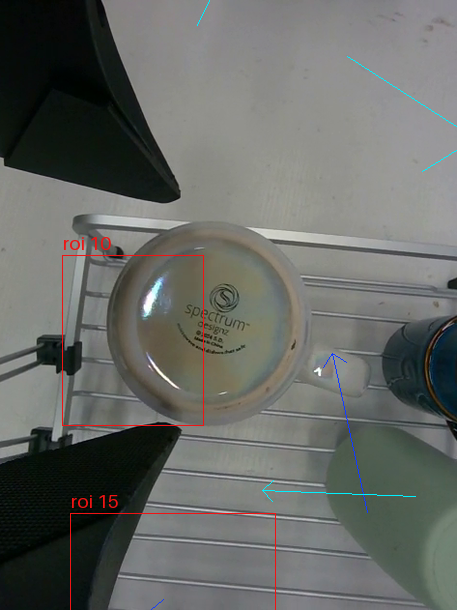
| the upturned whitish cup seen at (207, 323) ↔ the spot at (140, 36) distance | 0.335 m |
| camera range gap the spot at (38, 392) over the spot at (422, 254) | 0.080 m |
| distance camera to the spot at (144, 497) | 0.099 m |
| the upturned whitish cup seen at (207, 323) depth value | 0.158 m |
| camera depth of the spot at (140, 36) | 0.356 m |
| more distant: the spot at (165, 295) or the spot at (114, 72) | the spot at (165, 295) |
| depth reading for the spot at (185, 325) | 0.157 m |
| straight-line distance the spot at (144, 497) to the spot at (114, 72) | 0.104 m |
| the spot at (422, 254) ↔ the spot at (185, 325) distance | 0.160 m |
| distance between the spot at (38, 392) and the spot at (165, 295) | 0.217 m |
